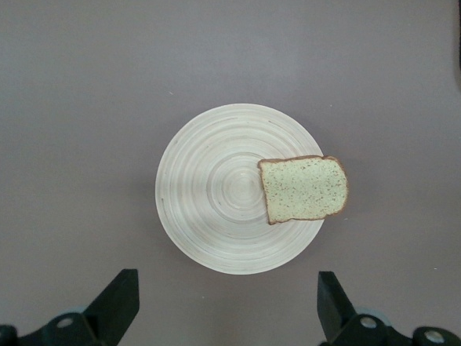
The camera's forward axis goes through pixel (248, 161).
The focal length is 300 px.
Relative to the gripper's fingertips, what are the x, y and z of the bread? Camera axes x right, y down, z forward; units centimetres.
=> [10.6, -1.9, 34.4]
